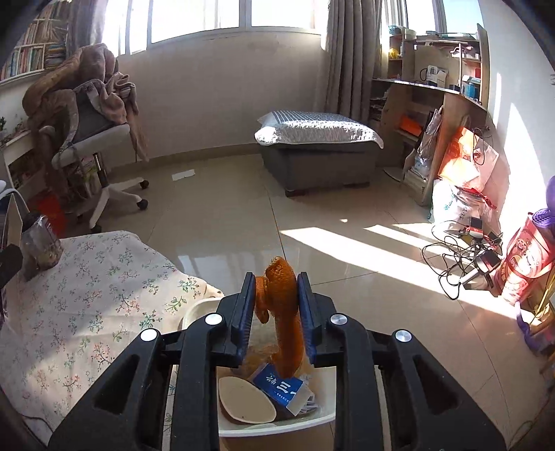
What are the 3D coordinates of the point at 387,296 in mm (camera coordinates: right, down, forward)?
(362, 230, 611)

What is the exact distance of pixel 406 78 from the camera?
1185 millimetres

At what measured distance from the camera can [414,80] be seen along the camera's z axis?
1.148 meters

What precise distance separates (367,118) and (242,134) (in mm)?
1007

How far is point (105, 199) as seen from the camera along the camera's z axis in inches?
38.00

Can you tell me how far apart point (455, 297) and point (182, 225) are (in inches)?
47.17

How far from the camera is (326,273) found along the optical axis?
0.706 meters

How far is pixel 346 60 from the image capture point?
1133 mm

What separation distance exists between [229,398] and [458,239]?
3.798ft

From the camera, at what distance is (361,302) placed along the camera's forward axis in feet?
1.989

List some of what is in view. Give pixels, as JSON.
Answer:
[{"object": "flowered desk", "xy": [87, 312]}]

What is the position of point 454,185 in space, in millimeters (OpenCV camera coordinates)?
(881, -206, 778)

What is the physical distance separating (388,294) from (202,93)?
1741mm

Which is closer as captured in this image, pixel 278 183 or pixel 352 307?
pixel 352 307

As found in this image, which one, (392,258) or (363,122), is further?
(363,122)

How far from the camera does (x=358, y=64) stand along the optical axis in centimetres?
113.0

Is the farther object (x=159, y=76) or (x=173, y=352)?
(x=159, y=76)

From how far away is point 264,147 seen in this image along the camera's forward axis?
4.382ft
